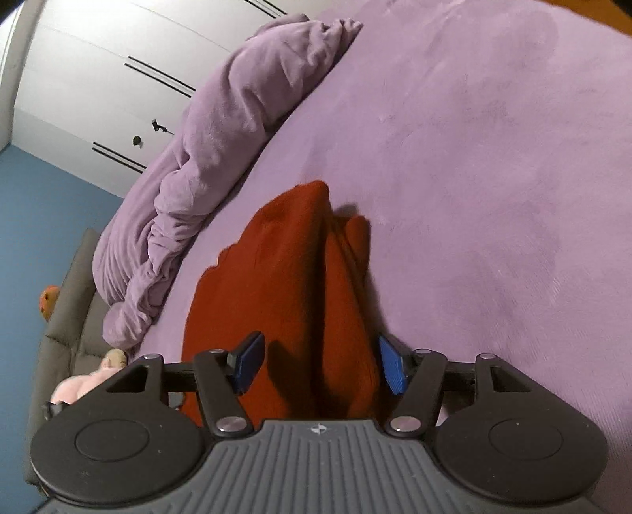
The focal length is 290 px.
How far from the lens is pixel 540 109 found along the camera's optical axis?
0.350ft

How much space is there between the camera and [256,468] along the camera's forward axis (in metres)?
0.043

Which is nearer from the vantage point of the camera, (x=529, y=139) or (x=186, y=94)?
(x=529, y=139)

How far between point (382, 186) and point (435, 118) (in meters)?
0.064

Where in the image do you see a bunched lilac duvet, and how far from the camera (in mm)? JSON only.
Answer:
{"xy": [205, 158], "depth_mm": 477}

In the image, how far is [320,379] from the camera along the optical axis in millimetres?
131

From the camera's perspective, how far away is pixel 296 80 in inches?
15.71

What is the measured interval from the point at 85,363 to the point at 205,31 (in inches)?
84.97

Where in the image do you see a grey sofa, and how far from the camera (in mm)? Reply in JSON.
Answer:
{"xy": [67, 316], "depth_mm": 1259}

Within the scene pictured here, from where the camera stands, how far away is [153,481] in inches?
1.37

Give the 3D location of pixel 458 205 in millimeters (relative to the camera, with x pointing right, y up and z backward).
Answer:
(73, 33, -139)

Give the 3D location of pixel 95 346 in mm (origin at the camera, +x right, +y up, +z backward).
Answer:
(-1276, -446, -1287)

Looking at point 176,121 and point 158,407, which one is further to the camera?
point 176,121

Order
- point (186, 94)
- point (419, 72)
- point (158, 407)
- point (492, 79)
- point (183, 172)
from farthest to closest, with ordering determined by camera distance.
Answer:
point (186, 94) > point (183, 172) > point (419, 72) > point (492, 79) > point (158, 407)

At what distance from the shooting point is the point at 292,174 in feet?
1.076

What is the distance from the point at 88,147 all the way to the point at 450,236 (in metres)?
2.737

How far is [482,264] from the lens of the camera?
11.6cm

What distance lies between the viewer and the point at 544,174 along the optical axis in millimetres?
100

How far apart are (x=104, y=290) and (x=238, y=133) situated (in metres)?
1.162
